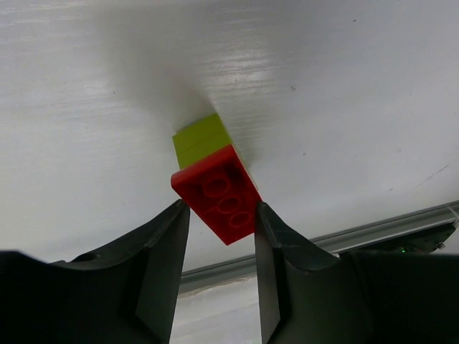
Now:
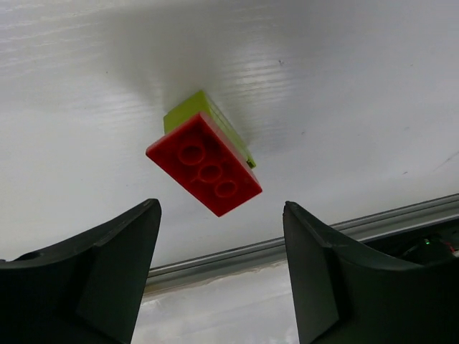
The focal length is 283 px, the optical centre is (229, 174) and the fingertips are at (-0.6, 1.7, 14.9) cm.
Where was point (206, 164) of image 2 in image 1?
[228, 196]
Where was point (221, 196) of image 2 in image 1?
[234, 225]
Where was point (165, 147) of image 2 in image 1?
[192, 180]
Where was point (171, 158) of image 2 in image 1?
[194, 190]
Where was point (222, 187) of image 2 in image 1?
[237, 218]
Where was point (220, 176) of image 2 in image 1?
[238, 208]
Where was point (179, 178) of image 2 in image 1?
[197, 209]
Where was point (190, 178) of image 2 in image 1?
[207, 209]
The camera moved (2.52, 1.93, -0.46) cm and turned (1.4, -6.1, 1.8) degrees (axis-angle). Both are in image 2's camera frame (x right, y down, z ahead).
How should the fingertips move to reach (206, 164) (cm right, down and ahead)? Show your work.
In image 1: (228, 196)
Lens distortion: small
With the camera's turn undone = (228, 196) rotated by (-1.4, 6.1, -1.8) degrees = (259, 203)
Disparity in x = 259 - 206 = 53 px
Pixels from centre = 259 - 229 = 30 px
Depth = (focal length · move right - pixels from centre · move ahead) / disparity = (283 · 2.52 - 30 · (-0.46)) / 53 = (713.16 - (-13.8)) / 53 = 726.96 / 53 = 13.7 cm
Right of the camera = (x - centre x) · depth / focal length = (206 - 229) · 13.7 / 283 = -1.1 cm
Down from the camera = (y - centre y) · depth / focal length = (164 - 174) · 13.7 / 283 = -0.5 cm
From the fingertips = (right, down, depth) - fingertips = (-1.1, -0.5, 13.7) - (-0.6, 1.7, 14.9) = (-0.5, -2.2, -1.2) cm
Between the fingers? no
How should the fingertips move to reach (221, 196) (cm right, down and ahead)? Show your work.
In image 1: (234, 225)
Lens distortion: small
With the camera's turn undone = (234, 225) rotated by (-1.4, 6.1, -1.8) degrees = (266, 232)
Disparity in x = 266 - 221 = 45 px
Pixels from centre = 266 - 229 = 37 px
Depth = (focal length · move right - pixels from centre · move ahead) / disparity = (283 · 2.52 - 37 · (-0.46)) / 45 = (713.16 - (-17.02)) / 45 = 730.18 / 45 = 16.2 cm
Right of the camera = (x - centre x) · depth / focal length = (221 - 229) · 16.2 / 283 = -0.5 cm
Down from the camera = (y - centre y) · depth / focal length = (196 - 174) · 16.2 / 283 = 1.3 cm
From the fingertips = (right, down, depth) - fingertips = (-0.5, 1.3, 16.2) - (-0.6, 1.7, 14.9) = (0.1, -0.4, 1.3) cm
Between the fingers? maybe
